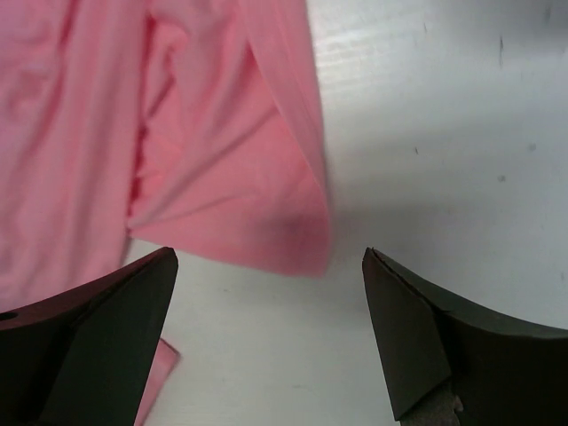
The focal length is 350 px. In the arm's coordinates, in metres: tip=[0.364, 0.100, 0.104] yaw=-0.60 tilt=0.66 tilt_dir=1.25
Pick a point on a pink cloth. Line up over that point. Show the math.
Pink cloth: pixel (161, 120)
Where the gripper would land: (302, 211)
Gap right in the picture: about -0.096 m
Gap up in the picture: about 0.058 m
Picture right, in the arm's axes = (cos(yaw), sin(yaw)) = (cos(-0.60), sin(-0.60)) = (0.825, -0.565)
Picture up, in the arm's axes = (-sin(yaw), cos(yaw)) = (0.565, 0.825)
Move = gap right * picture right + gap up * picture up = -0.096 * (0.825, -0.565) + 0.058 * (0.565, 0.825) = (-0.046, 0.102) m
Target = tip + move = (0.364, 0.100) + (-0.046, 0.102) = (0.318, 0.202) m
Distance to move = sqrt((-0.046)^2 + 0.102^2) = 0.112 m
Lined up before moving (within 0.02 m)? 0.112 >= 0.02, so no
